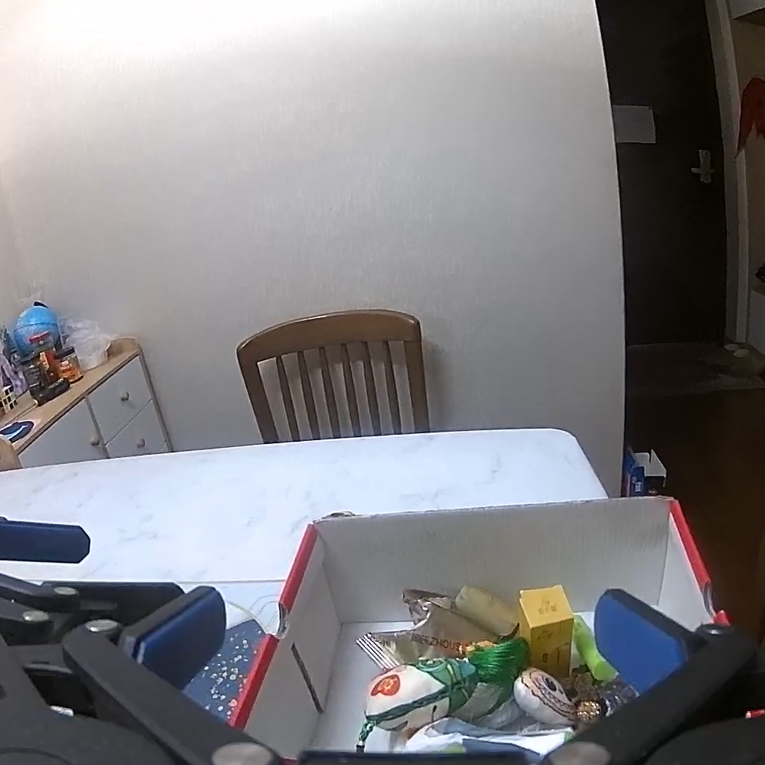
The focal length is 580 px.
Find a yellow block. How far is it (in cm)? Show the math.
Position in the image: (547, 620)
Endpoints: (519, 632), (572, 632)
Size in the image = 572 - 519 = 53 px
True size ≈ 3.6 cm
Distance = focal length × true size / size in the image = 580 × 3.6 / 53 = 39.4 cm
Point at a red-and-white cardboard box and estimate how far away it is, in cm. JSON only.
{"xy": [308, 686], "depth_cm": 37.9}
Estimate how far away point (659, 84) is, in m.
2.276
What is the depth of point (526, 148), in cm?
118.7
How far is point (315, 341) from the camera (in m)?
1.350
